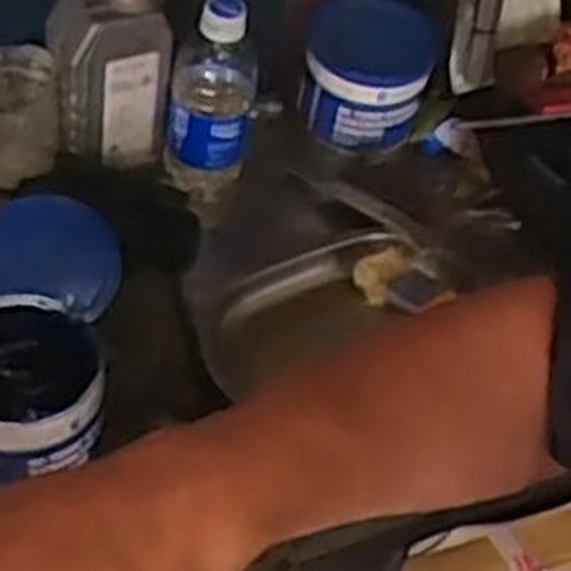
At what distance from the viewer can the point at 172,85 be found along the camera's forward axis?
2.715 ft

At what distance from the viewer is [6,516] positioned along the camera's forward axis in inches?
12.54

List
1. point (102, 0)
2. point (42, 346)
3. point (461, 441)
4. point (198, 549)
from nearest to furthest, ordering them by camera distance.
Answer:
point (198, 549) < point (461, 441) < point (42, 346) < point (102, 0)

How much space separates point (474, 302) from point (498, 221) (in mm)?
489

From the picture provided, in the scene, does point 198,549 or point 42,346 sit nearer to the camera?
point 198,549

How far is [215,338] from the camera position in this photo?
0.763 m

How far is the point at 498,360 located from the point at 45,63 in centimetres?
50.6

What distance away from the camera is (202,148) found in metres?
0.848

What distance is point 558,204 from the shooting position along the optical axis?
0.858m

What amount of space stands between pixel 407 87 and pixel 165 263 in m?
0.230

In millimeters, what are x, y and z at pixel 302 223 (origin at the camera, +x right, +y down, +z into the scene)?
(13, -49, 910)

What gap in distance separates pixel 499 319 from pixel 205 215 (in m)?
0.470

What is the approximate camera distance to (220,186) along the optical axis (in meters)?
0.877

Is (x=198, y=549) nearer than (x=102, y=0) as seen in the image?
Yes

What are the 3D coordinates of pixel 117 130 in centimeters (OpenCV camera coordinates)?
(-12.8, -11.6, 85.0)

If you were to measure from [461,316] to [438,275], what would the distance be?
40.6 cm

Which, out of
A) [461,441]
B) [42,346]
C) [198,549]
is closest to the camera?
[198,549]

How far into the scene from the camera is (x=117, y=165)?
87.2cm

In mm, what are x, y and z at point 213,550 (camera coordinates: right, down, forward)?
(-22, 81, 333)

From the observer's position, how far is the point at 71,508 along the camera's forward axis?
0.323 meters

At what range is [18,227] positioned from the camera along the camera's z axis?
785 millimetres
